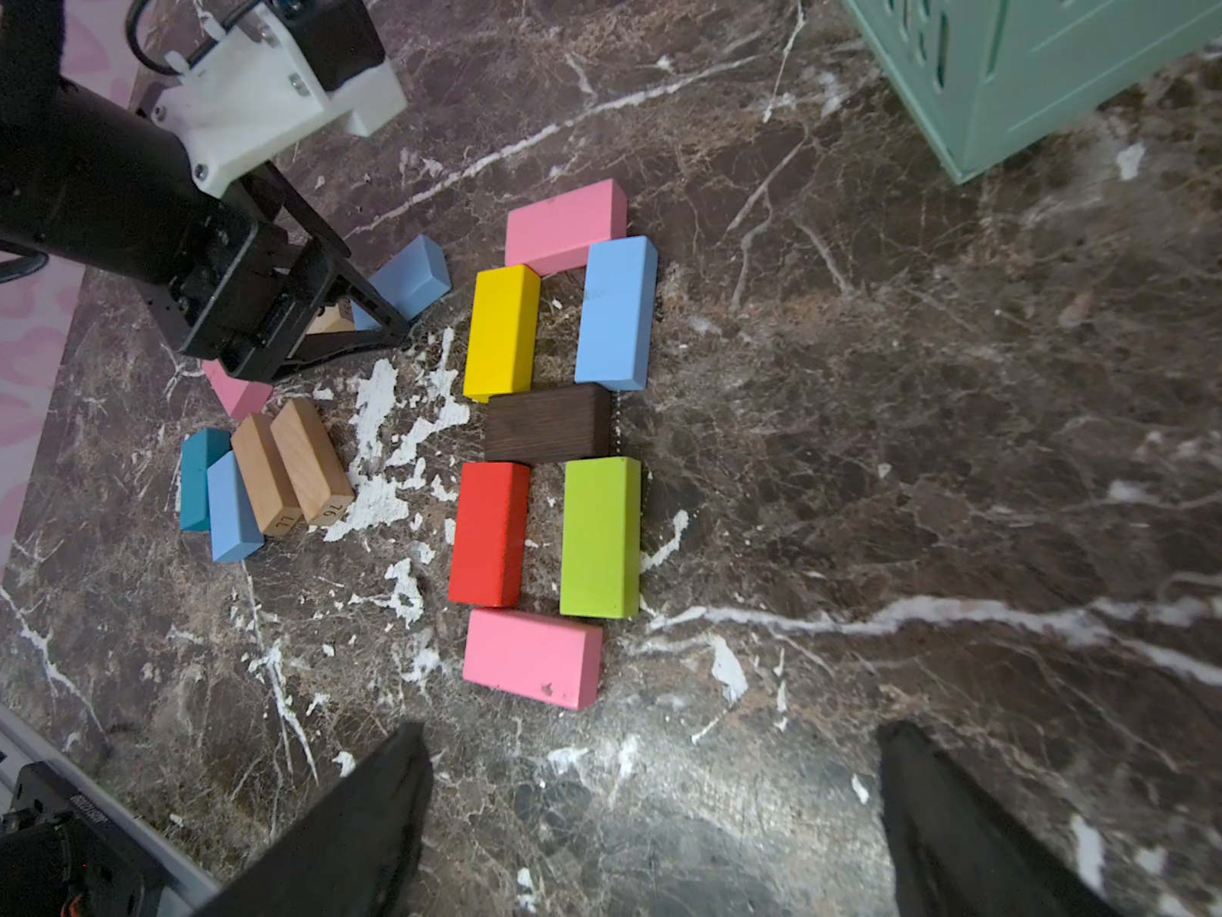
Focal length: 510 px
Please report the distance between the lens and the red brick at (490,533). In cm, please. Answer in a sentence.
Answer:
From where the picture was taken, the red brick at (490,533) is about 23.3 cm away.
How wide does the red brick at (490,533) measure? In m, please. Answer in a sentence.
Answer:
The breadth of the red brick at (490,533) is about 0.033 m.
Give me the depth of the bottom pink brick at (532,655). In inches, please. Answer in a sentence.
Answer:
The camera is separated from the bottom pink brick at (532,655) by 8.4 in.
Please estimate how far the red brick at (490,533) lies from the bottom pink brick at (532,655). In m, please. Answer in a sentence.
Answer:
The vector from the red brick at (490,533) to the bottom pink brick at (532,655) has a length of 0.054 m.
